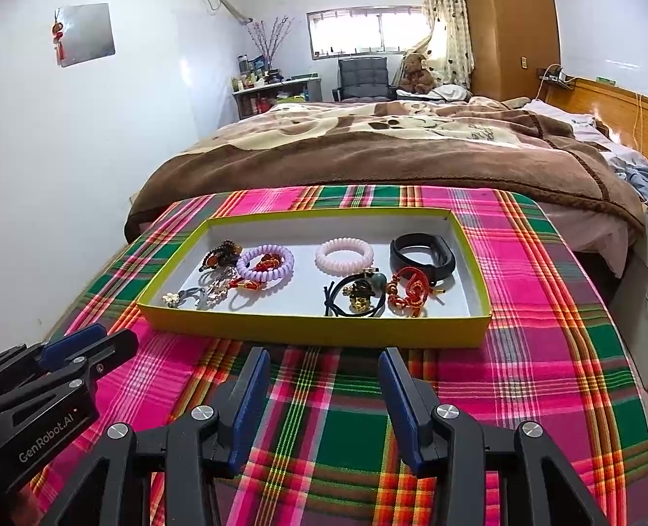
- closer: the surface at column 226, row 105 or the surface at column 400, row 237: The surface at column 400, row 237.
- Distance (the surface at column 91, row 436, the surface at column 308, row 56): 317 cm.
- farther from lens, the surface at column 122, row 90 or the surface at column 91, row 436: The surface at column 122, row 90.
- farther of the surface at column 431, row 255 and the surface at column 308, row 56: The surface at column 308, row 56.
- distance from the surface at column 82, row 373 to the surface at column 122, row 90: 186 cm.
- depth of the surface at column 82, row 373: 10 cm.
